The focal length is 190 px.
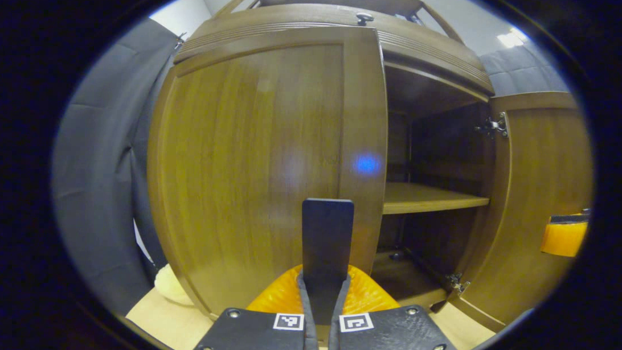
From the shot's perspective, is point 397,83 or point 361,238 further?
point 397,83

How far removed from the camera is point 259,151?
0.152 metres

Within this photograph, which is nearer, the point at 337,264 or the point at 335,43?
the point at 337,264

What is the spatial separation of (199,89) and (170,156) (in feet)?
0.299

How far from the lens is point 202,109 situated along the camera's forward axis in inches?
6.09

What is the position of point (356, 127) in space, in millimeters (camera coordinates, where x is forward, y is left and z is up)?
(139, -37, 44)

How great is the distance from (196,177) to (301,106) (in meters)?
0.130

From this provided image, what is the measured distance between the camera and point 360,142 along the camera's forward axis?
139mm

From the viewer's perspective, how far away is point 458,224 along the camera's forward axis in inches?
12.66

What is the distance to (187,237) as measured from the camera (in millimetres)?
170

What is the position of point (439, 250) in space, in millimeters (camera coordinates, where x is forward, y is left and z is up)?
(373, -356, -236)

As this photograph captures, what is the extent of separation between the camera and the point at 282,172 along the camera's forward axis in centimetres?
15.2

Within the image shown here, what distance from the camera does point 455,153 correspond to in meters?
0.347

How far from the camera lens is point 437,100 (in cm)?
30.4

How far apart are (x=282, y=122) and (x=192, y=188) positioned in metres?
0.122

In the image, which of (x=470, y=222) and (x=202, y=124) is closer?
(x=202, y=124)

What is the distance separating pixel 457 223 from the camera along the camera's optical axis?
326 mm

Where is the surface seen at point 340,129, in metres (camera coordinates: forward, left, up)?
(0.142, -0.023, 0.042)

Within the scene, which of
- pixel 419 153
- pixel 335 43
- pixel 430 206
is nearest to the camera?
pixel 335 43

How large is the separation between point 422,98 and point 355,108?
0.308 meters

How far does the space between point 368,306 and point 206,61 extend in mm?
288

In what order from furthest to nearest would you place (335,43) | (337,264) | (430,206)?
(430,206), (335,43), (337,264)

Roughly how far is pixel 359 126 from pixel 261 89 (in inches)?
3.81
